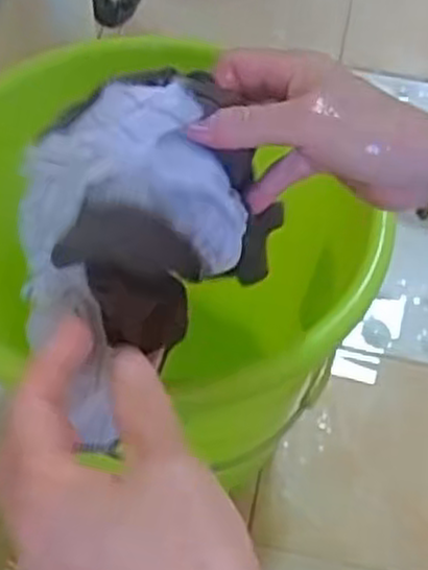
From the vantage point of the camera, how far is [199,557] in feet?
0.752

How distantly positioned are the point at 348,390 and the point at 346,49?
1.704ft

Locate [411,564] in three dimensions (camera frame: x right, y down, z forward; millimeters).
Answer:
(169, 236, 697)

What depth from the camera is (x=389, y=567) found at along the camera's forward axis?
69.7 centimetres

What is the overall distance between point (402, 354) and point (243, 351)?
16.5 cm

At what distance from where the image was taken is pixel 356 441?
0.761 meters

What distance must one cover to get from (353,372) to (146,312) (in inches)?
17.35

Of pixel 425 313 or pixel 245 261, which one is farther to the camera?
pixel 425 313

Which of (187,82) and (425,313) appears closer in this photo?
(187,82)

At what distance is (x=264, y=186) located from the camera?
1.500 ft

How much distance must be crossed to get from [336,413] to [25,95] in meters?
0.407

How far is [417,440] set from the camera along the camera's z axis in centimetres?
76.8

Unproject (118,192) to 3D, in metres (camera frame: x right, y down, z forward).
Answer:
(-0.045, -0.044, 0.384)

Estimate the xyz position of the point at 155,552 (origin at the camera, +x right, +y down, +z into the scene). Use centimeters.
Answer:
(-1.6, 7.3, 22.7)

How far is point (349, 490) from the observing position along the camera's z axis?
2.410ft

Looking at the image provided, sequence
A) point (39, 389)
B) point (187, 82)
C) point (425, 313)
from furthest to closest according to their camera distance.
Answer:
point (425, 313) > point (187, 82) > point (39, 389)

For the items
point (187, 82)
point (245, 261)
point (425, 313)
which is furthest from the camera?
point (425, 313)

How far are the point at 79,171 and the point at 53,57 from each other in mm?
238

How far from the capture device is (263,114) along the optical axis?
0.374 meters

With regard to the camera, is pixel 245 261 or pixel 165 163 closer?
pixel 165 163

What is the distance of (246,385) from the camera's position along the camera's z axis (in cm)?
46.7

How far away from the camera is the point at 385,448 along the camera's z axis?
2.494 ft

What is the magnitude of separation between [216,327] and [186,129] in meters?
0.410
